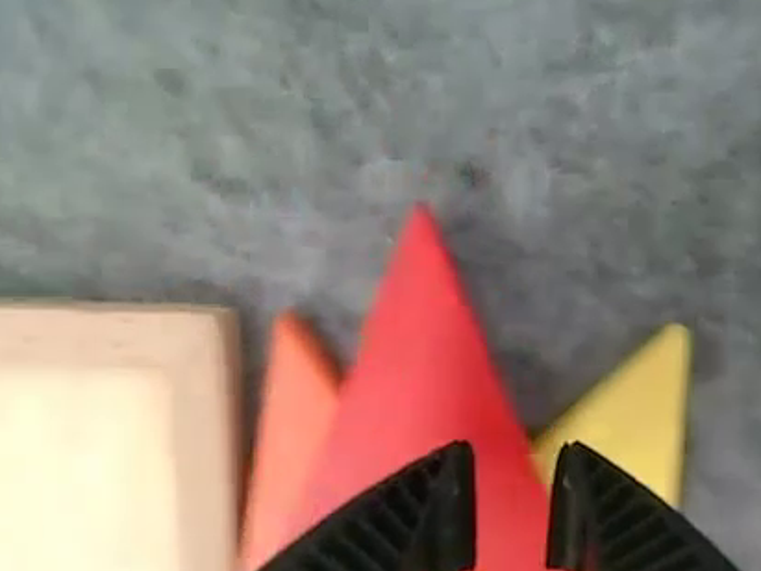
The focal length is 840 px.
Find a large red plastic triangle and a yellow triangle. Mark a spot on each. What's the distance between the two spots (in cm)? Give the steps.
Large red plastic triangle: at (424, 390), depth ≈ 14.8 cm
Yellow triangle: at (630, 418), depth ≈ 15.0 cm
Offset across the image ≈ 3.7 cm
Depth offset = 15.0 − 14.8 = 0.2 cm
Distance = √(offset across the image² + depth offset²) = √(3.7² + 0.2²) = 3.7 cm
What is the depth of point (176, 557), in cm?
15.8
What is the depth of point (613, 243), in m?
0.150
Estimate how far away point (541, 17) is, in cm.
14.3
